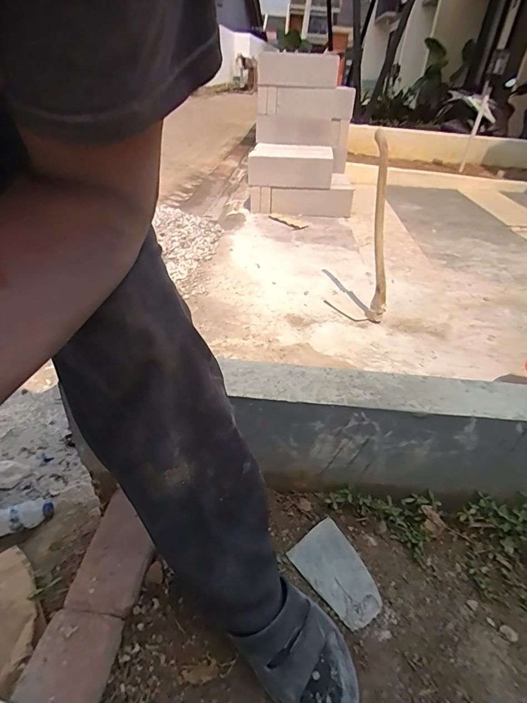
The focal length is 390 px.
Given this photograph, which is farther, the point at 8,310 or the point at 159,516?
the point at 159,516

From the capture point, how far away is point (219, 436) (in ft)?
1.250

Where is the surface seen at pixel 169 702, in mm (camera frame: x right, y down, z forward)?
(-123, 457, 504)

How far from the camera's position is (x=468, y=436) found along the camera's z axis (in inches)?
23.70

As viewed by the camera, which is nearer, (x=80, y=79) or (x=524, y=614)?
(x=80, y=79)

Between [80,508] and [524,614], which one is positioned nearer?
[524,614]

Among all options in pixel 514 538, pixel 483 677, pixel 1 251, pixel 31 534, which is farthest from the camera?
pixel 31 534

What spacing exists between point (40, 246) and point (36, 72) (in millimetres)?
86

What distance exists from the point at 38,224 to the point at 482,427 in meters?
0.622

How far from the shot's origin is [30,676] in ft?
1.646

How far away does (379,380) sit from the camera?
64.8 cm

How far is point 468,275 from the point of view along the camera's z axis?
2002 mm

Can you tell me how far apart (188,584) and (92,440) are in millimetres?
204

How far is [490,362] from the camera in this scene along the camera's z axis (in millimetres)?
1358

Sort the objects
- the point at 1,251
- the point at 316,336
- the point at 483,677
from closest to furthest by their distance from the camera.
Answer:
1. the point at 1,251
2. the point at 483,677
3. the point at 316,336

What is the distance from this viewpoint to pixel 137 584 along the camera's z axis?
607 millimetres

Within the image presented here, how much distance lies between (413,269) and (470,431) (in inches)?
65.83

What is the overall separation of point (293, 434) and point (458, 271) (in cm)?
183.2

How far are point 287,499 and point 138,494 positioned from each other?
0.396 m

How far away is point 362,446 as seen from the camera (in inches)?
25.47

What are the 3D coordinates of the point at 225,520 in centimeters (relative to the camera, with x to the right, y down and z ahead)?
(-4.2, 19.0, 43.5)

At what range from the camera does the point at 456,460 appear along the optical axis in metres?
0.639

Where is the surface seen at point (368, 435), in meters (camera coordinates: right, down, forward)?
(0.171, 0.137, 0.631)
